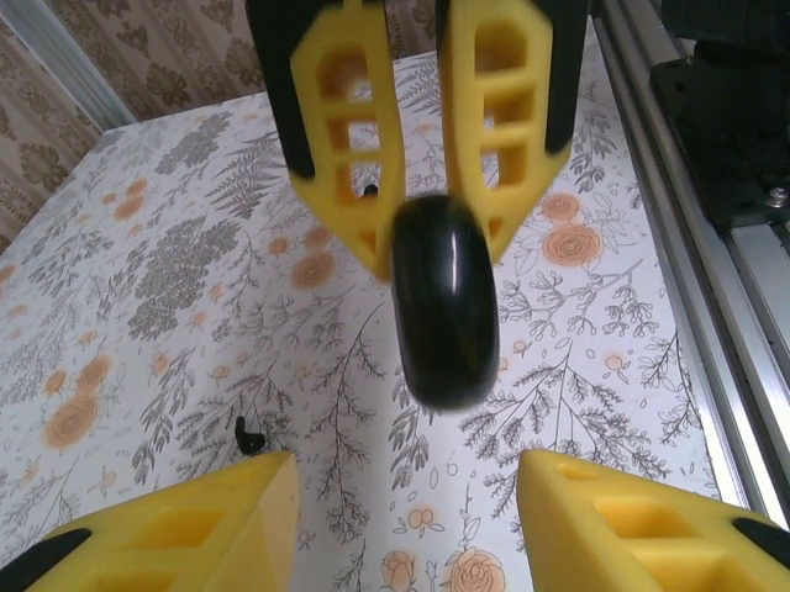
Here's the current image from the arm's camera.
the black glossy oval pod breadth = 2.0 centimetres
the black glossy oval pod tip-to-tip length = 4.6 centimetres
the black glossy oval pod depth = 9.4 centimetres
